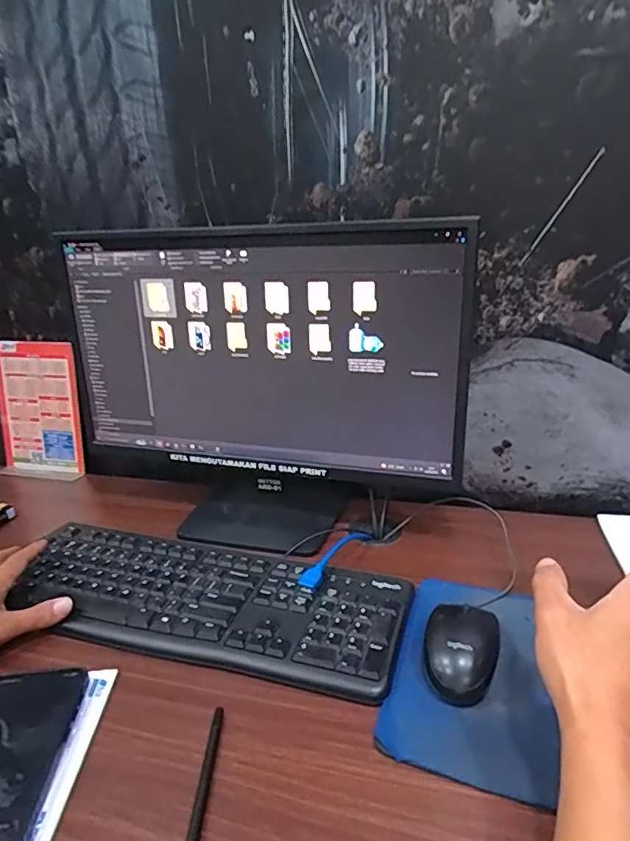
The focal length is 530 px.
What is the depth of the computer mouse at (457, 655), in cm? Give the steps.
Opposite edges: (463, 604), (462, 707)
Physical size ≈ 8.6 cm
Apparent size = √((463 - 462)² + (707 - 604)²) = 103 px
Distance = focal length · physical size / apparent size = 530 · 8.6 / 103 = 44.3 cm
